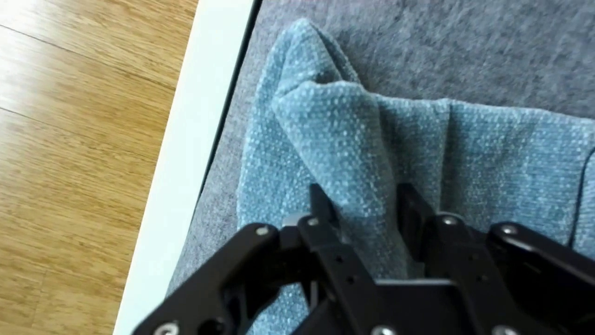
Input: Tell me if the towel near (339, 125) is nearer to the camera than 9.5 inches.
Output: Yes.
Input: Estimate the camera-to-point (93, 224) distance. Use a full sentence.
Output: In camera coordinates, point (93, 224) has a depth of 26.3 inches.
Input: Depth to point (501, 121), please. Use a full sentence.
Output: The distance from the camera to point (501, 121) is 7.3 inches.
